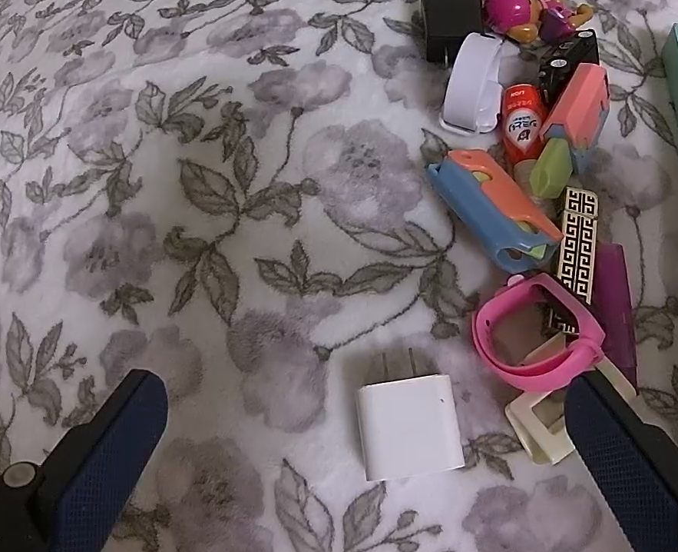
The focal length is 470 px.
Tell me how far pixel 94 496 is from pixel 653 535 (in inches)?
4.05

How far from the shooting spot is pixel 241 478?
21.6 centimetres

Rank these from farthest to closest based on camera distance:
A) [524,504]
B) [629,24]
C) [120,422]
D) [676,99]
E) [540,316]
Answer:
[629,24]
[676,99]
[540,316]
[524,504]
[120,422]

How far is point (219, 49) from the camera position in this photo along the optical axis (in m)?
0.32

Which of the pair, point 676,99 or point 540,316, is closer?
point 540,316

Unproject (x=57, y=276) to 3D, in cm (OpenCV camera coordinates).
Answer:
(-18.6, 0.4, 27.2)

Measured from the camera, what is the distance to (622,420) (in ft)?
0.27

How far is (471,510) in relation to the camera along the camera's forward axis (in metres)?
0.20

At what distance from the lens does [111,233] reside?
277 millimetres

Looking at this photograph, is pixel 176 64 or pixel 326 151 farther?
pixel 176 64

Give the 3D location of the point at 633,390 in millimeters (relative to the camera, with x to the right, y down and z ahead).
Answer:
(142, 59, 194)

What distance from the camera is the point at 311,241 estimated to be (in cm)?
25.6

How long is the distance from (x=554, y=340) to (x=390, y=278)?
89mm

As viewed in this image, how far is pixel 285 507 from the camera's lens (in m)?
0.21

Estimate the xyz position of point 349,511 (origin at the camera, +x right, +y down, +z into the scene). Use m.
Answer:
(0.004, 0.112, 0.204)

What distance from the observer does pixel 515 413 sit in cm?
18.8

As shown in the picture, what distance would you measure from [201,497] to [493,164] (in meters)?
0.23

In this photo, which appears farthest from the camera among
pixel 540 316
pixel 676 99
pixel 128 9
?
pixel 128 9

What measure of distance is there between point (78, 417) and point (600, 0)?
1.574ft

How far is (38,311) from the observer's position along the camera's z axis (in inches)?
10.44

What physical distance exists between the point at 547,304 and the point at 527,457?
0.07 metres

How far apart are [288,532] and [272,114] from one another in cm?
24.4
